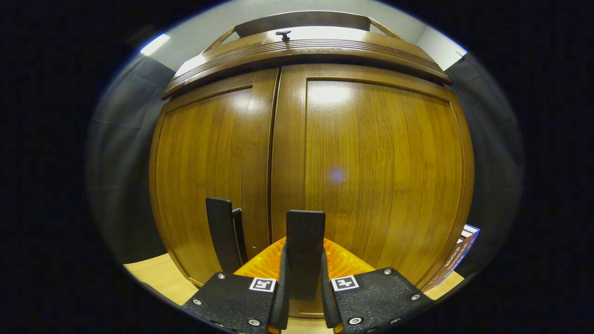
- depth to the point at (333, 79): 14 cm
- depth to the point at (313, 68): 14 cm
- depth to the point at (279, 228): 15 cm
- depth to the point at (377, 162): 14 cm
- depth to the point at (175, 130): 18 cm
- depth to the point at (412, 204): 13 cm
